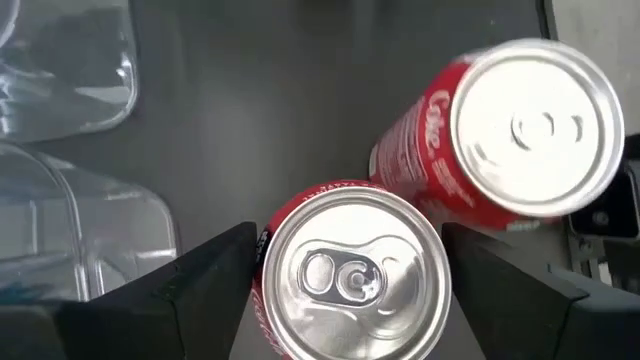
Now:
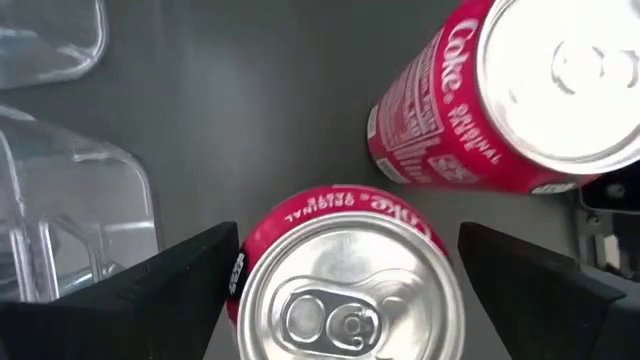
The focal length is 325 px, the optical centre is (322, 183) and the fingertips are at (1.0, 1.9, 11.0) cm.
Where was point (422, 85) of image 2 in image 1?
[410, 139]
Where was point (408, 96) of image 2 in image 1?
[400, 146]
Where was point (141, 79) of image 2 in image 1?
[167, 128]
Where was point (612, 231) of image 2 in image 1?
[605, 258]
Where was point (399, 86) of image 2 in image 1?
[393, 135]
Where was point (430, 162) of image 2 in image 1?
[422, 202]
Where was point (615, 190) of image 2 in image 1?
[600, 218]
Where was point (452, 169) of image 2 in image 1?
[439, 209]
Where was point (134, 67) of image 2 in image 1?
[161, 117]
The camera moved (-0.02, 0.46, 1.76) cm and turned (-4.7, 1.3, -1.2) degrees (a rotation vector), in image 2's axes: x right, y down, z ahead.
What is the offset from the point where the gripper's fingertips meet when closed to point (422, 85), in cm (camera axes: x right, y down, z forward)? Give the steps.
Same point in image 1: (410, 139)
Lens distortion: small
With the camera's turn undone = (410, 139) rotated by (4.7, -1.3, 1.2) degrees = (405, 114)
Disparity in y = 114 - 85 = 29 px
Pixels from centre = 114 - 183 = -69 px
Depth = (focal length * move down - pixels from centre * move ahead) / disparity = (325 * 0.46 - (-69) * 1.76) / 29 = (149.5 - (-121.44)) / 29 = 270.94 / 29 = 9.3 cm
Right of the camera = (x - centre x) * depth / focal length = (422 - 322) * 9.3 / 325 = 2.9 cm
Down from the camera = (y - centre y) * depth / focal length = (85 - 183) * 9.3 / 325 = -2.8 cm
Offset = (right, down, depth) - fingertips = (2.9, -2.8, 9.3) - (1.0, 1.9, 11.0) = (1.9, -4.7, -1.7) cm
If I closed now, would that point be between the fingertips? no
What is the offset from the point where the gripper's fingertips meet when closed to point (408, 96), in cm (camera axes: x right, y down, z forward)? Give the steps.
Same point in image 1: (400, 146)
Lens distortion: small
With the camera's turn undone = (400, 146) rotated by (4.7, -1.3, 1.2) degrees = (394, 121)
Disparity in y = 121 - 96 = 25 px
Pixels from centre = 121 - 183 = -62 px
Depth = (focal length * move down - pixels from centre * move ahead) / disparity = (325 * 0.46 - (-62) * 1.76) / 25 = (149.5 - (-109.12)) / 25 = 258.62 / 25 = 10.3 cm
Right of the camera = (x - centre x) * depth / focal length = (408 - 322) * 10.3 / 325 = 2.7 cm
Down from the camera = (y - centre y) * depth / focal length = (96 - 183) * 10.3 / 325 = -2.8 cm
Offset = (right, down, depth) - fingertips = (2.7, -2.8, 10.3) - (1.0, 1.9, 11.0) = (1.7, -4.7, -0.7) cm
If I closed now, would that point be between the fingertips? no
